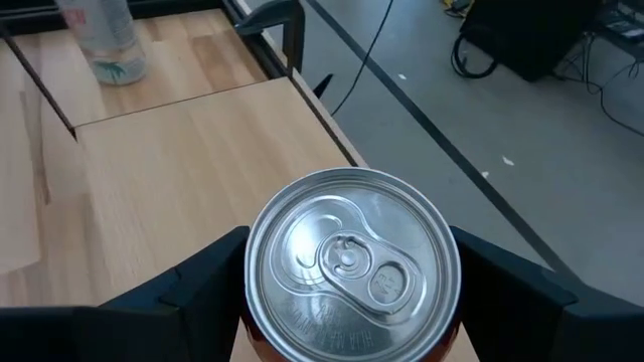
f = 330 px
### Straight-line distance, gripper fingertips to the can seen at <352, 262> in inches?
1.1 inches

